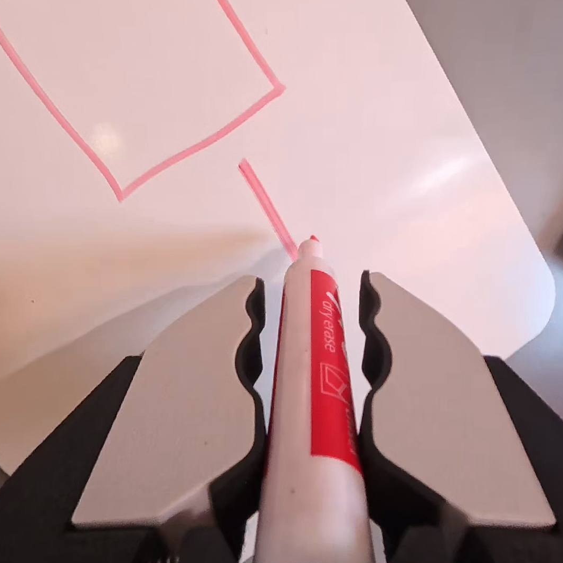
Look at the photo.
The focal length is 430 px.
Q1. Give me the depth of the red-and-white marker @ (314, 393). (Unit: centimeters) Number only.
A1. 8.0

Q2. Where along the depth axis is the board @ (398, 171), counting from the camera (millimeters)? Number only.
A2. 174

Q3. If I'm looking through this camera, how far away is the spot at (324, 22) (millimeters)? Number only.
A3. 166

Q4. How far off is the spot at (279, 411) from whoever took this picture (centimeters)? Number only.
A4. 8.0

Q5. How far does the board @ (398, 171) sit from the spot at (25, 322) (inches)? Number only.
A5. 6.1

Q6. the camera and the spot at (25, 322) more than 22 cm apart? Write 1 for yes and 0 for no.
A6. 0

